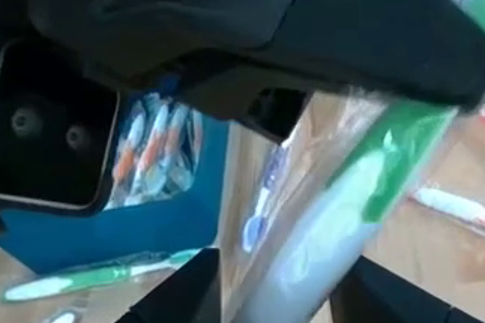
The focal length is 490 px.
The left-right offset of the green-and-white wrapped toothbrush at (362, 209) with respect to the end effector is 1.2 cm right.
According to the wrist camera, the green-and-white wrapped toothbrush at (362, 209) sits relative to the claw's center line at 2.1 cm up.
